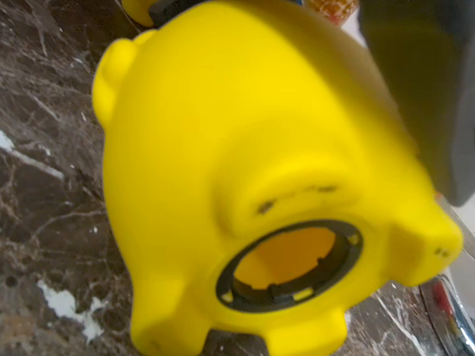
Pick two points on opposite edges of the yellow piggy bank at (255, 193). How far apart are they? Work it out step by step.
Real size: about 8.9 cm
Edge pixels: (178, 16), (326, 355)
Size in the image = sqrt((326 - 178)^2 + (355 - 16)^2) = 370 px
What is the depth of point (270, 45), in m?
0.074
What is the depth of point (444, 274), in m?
0.278
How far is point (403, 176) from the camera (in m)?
0.080
